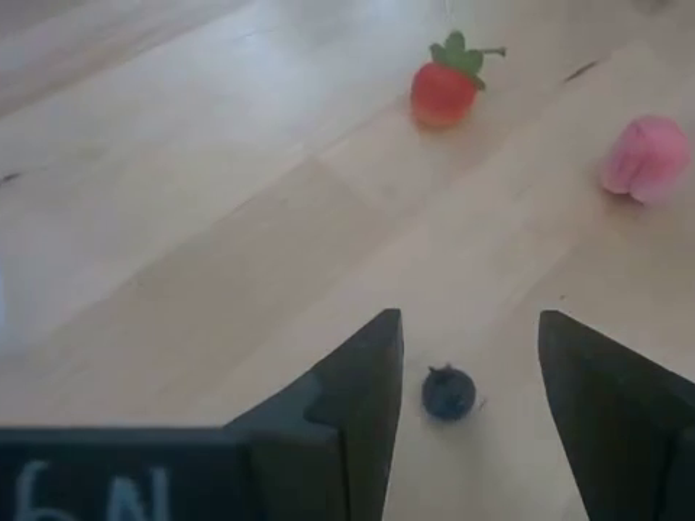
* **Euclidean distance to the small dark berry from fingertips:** 4 centimeters
